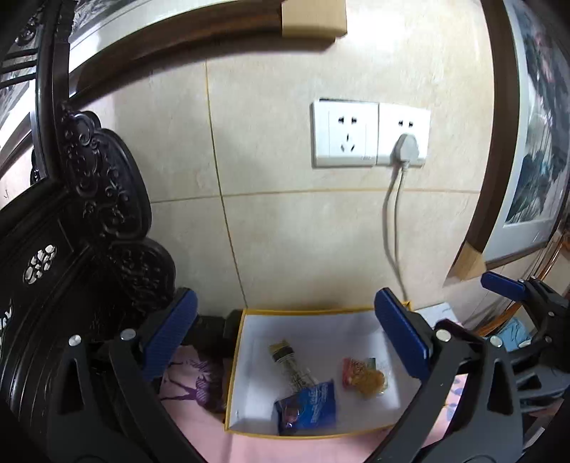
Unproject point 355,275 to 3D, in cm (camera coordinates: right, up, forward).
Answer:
(13.2, -9.1, 38.7)

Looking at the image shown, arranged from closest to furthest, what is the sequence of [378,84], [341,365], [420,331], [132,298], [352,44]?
[420,331], [352,44], [378,84], [132,298], [341,365]

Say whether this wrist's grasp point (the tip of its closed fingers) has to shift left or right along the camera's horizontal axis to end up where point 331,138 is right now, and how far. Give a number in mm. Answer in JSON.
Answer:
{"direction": "right", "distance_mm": 60}

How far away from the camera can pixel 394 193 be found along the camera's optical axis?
30.2cm

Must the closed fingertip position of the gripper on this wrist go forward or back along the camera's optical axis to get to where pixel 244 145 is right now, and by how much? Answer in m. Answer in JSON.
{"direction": "forward", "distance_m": 0.132}

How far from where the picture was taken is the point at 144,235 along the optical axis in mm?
236

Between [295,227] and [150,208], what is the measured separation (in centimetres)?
20.5

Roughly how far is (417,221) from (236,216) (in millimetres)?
300

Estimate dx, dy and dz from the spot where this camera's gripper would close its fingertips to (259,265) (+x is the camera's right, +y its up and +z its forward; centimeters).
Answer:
(-4.3, -3.1, 23.7)

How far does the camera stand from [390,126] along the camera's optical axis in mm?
243

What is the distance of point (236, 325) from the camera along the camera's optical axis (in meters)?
0.38

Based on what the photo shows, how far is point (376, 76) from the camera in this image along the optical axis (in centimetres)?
21.3

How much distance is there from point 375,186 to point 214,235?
0.837 ft

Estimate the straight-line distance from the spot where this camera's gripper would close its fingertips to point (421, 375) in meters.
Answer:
0.09

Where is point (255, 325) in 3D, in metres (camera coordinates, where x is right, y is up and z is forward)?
(-0.056, -0.191, 0.389)

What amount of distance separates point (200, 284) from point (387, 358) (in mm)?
417

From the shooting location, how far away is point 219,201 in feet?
0.99

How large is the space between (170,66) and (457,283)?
0.74 meters

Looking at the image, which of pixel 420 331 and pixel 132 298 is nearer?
pixel 420 331

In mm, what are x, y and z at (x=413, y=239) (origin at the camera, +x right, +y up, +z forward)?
(233, -24, 348)

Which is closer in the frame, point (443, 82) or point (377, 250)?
point (443, 82)

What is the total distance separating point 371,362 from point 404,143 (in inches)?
16.04

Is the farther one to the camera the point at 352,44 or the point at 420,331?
the point at 352,44

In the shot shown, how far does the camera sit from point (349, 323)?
38.7 centimetres

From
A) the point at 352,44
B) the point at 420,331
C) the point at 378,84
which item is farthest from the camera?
the point at 378,84

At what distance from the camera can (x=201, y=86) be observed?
0.714ft

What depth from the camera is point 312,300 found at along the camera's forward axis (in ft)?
1.38
